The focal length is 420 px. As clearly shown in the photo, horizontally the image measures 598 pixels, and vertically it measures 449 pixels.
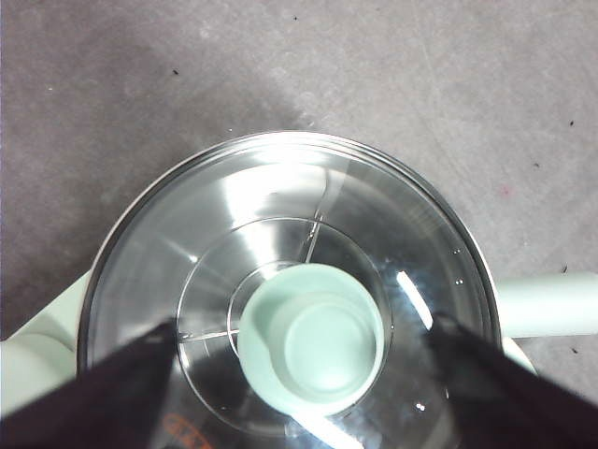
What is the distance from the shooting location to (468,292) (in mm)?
171

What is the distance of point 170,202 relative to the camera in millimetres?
157

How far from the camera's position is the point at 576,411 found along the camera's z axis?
2.85 inches

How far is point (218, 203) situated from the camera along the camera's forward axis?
0.165 m

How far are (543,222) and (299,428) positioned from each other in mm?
272

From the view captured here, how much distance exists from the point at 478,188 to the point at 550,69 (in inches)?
5.05

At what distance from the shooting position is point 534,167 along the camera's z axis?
0.347 meters

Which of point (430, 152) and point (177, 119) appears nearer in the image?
point (177, 119)

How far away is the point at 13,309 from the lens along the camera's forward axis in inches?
10.79

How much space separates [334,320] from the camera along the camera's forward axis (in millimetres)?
119

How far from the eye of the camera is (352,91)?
333 millimetres

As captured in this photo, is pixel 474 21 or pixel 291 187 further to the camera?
pixel 474 21

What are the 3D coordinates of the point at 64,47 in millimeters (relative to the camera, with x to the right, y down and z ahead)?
(-173, -127, 304)

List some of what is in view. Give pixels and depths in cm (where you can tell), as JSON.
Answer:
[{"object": "knob", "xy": [310, 338], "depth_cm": 11.7}, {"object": "glass lid", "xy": [281, 243]}, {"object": "straight handle", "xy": [551, 303], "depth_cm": 20.3}]

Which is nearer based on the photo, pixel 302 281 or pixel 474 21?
pixel 302 281

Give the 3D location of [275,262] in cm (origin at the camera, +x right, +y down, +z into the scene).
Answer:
(-1.3, 1.5, 17.3)

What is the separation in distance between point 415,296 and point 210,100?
0.217m

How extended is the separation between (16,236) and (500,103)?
14.69 inches
